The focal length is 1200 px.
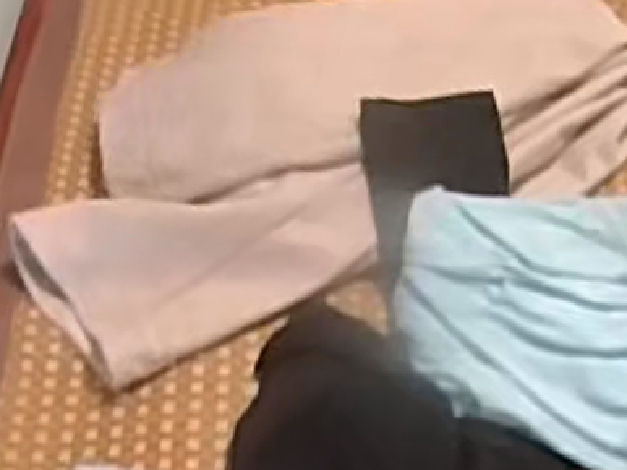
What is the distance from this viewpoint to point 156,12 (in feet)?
3.833

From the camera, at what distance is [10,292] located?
3.186 ft

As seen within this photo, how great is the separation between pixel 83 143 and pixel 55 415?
0.270 meters

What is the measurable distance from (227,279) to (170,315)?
0.163 ft

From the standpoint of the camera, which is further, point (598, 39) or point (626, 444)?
point (598, 39)

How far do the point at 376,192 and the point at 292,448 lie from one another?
0.743ft

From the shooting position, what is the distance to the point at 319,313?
0.913 m

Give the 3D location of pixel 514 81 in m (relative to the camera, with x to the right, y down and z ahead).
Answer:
(0.167, -0.128, 0.989)

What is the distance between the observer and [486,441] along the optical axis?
0.824 meters

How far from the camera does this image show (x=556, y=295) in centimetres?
86.5

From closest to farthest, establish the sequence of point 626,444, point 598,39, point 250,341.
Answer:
point 626,444
point 250,341
point 598,39

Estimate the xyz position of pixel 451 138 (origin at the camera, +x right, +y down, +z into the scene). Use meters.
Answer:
(0.109, -0.076, 0.942)

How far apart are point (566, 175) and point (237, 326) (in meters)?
0.302

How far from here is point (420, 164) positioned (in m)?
0.938

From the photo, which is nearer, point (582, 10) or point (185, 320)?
point (185, 320)

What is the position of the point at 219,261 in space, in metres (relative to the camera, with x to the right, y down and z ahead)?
(-0.071, 0.020, 0.929)

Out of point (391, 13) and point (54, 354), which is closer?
point (54, 354)

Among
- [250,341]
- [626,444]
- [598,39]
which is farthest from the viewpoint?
[598,39]

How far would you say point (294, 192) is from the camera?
0.942 meters

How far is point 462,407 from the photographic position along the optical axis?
80.4cm

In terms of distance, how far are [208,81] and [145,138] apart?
0.074 metres

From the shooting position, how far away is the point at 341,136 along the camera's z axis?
3.147ft

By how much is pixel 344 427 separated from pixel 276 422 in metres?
0.062
